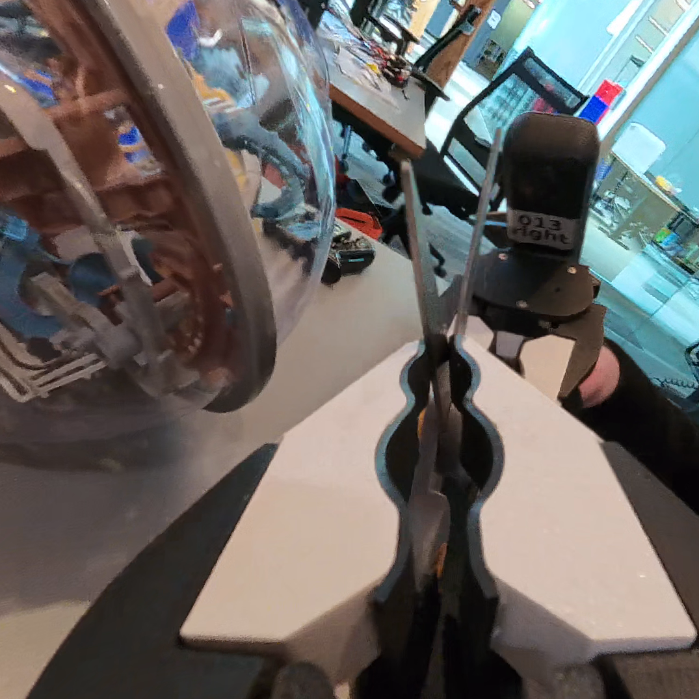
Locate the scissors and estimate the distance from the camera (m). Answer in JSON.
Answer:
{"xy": [426, 258], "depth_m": 0.147}

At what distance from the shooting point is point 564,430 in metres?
0.09

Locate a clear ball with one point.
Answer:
(55, 110)

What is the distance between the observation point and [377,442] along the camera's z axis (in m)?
0.09

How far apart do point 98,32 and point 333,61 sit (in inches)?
65.56

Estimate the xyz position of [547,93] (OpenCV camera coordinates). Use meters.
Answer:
(0.837, -1.037, 2.139)

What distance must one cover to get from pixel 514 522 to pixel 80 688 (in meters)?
0.06

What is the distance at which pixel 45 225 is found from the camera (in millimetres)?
155

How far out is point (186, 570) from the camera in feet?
0.24

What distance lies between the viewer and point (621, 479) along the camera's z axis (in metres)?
0.08

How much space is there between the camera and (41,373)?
19.2cm

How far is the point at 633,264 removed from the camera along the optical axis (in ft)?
13.70

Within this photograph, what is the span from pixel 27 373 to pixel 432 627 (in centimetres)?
19.4

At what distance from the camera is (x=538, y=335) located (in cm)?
27.6

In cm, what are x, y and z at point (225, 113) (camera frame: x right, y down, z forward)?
(-3.1, -6.4, 16.2)
